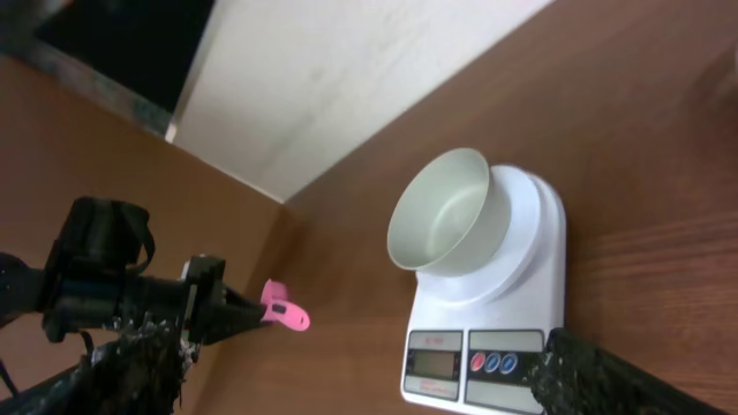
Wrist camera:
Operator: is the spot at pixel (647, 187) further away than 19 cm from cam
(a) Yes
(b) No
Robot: (a)
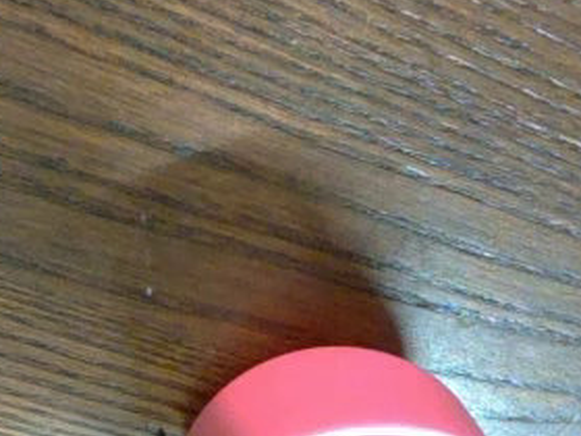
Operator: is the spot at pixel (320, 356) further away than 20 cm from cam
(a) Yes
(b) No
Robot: (b)
